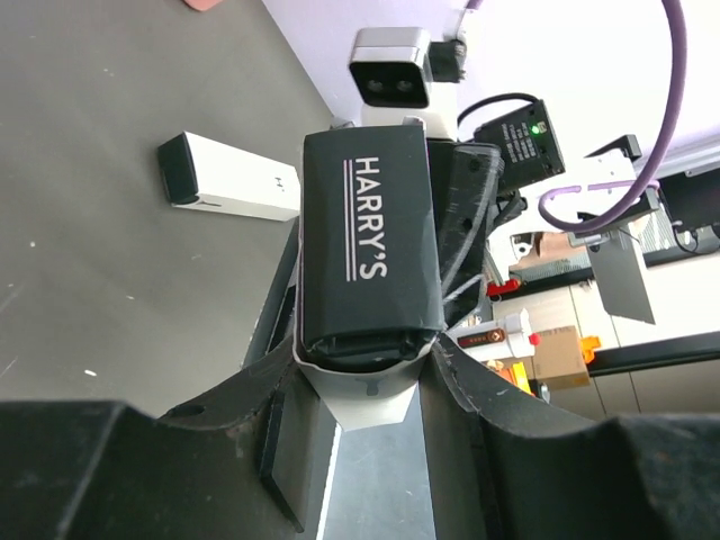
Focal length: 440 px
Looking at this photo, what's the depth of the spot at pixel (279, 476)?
0.081 m
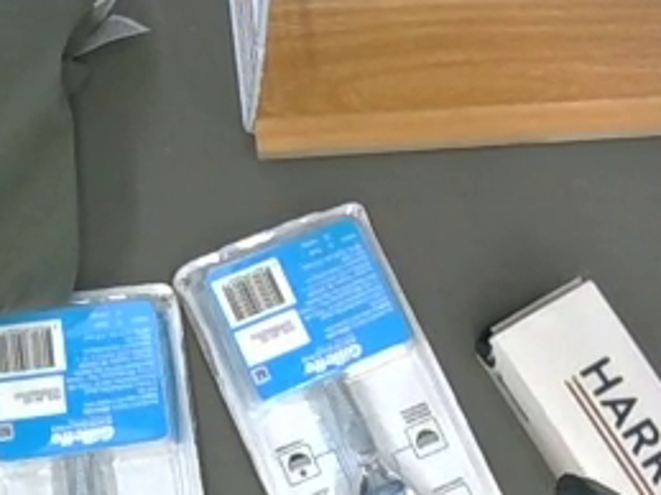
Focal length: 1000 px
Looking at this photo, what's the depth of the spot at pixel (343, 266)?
0.484 m
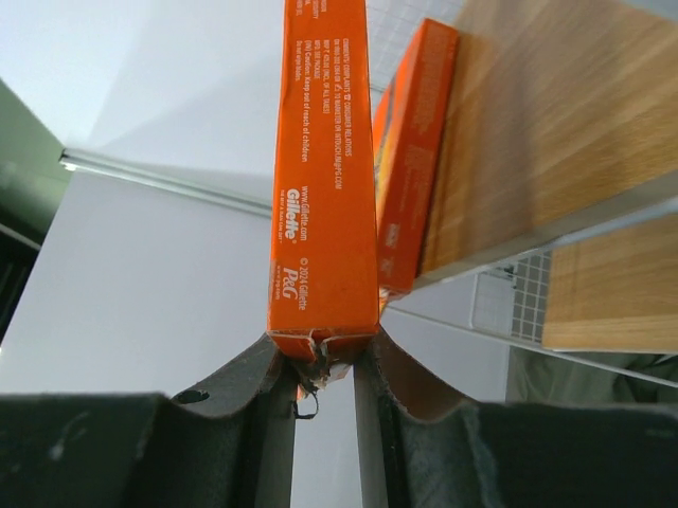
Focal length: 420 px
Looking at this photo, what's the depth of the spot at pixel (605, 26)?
0.118 m
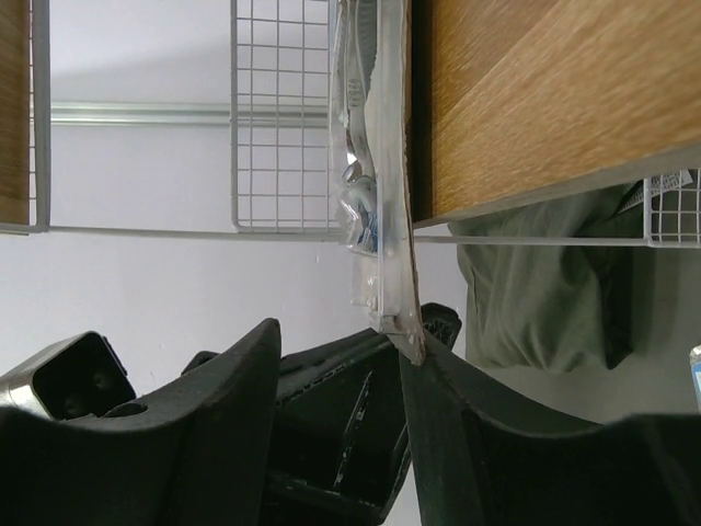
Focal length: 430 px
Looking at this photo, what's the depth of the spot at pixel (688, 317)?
0.310 m
